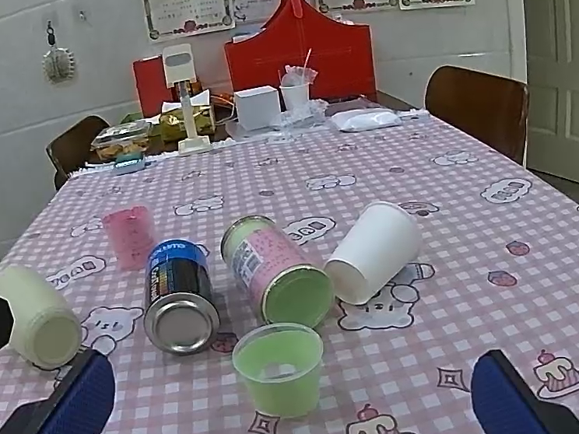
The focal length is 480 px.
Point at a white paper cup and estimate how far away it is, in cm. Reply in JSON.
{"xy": [385, 239], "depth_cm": 44.1}
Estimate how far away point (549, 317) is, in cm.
37.9
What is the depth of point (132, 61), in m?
1.41
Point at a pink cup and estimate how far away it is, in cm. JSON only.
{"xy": [130, 232], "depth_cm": 54.6}
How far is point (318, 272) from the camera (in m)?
0.40
